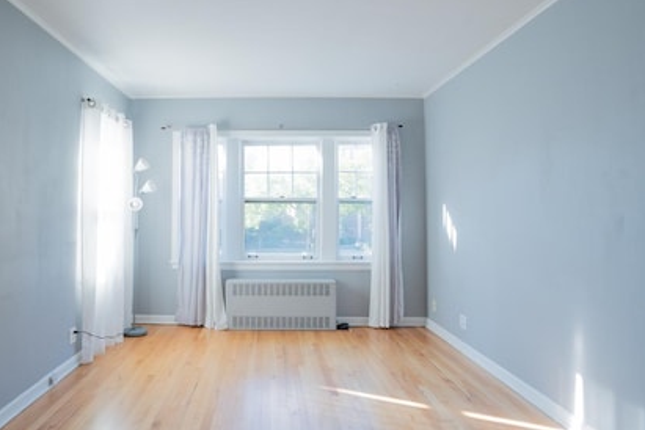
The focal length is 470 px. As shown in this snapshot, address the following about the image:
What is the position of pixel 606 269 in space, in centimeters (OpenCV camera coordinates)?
(147, 28, 271)

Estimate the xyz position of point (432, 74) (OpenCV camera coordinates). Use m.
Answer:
(1.02, -1.35, 4.63)

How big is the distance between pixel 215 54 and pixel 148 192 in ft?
6.63

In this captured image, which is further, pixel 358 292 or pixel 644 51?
pixel 358 292

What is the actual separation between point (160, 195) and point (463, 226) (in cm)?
316

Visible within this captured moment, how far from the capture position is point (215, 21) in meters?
3.08

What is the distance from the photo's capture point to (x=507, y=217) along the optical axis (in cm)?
370

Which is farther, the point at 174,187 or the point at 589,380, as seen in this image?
the point at 174,187

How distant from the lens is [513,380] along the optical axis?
3.62 meters

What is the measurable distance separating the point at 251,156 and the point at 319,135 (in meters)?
0.81

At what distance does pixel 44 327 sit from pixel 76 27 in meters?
2.14

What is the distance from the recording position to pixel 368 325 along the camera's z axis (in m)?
5.32

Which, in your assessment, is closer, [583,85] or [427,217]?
[583,85]

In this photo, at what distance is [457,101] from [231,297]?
300 centimetres

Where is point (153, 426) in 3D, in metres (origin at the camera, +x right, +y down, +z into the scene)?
(-1.01, 1.25, 2.71)

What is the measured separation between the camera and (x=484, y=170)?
13.4ft

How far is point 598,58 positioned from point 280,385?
9.31 feet

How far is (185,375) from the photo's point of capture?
3557mm

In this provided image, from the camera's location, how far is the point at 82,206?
3.61 meters

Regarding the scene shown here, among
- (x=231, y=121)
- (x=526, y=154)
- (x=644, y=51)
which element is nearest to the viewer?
(x=644, y=51)

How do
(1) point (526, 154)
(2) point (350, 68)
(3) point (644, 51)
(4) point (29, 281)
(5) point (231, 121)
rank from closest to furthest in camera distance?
(3) point (644, 51) → (4) point (29, 281) → (1) point (526, 154) → (2) point (350, 68) → (5) point (231, 121)

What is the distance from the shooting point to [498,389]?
360 cm

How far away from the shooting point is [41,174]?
3.03m
